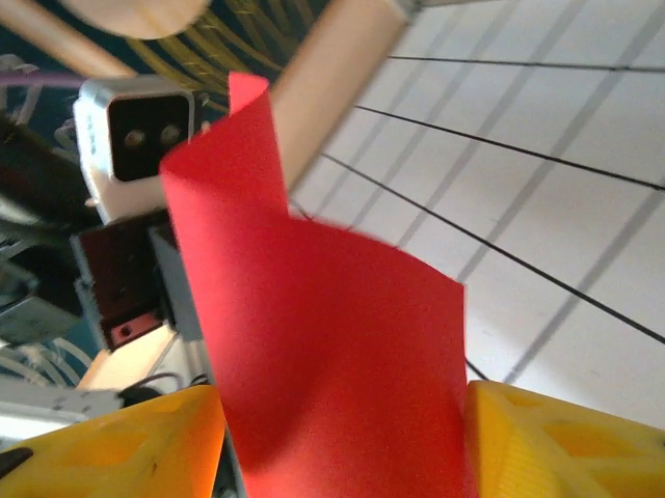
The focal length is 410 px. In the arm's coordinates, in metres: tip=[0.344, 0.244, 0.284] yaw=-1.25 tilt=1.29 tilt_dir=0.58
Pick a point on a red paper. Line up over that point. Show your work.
Red paper: at (334, 332)
Spot straight below the gripper: (341, 404)
Offset right in the picture ≈ 0.018 m
Offset up in the picture ≈ 0.003 m
Picture right, in the arm's axes = (cos(yaw), sin(yaw)) = (cos(-1.25), sin(-1.25)) = (0.315, -0.949)
Picture up, in the arm's axes = (-sin(yaw), cos(yaw)) = (0.949, 0.315)
Move = offset right · picture right + offset up · picture up = 0.018 · (0.315, -0.949) + 0.003 · (0.949, 0.315) = (0.009, -0.016) m
Goal = tip + move = (0.344, 0.244) + (0.009, -0.016) = (0.353, 0.228) m
Distance to move = √(0.009² + (-0.016)²) = 0.018 m
Lined up to begin with (within 0.02 m)? 0.018 < 0.02, so yes
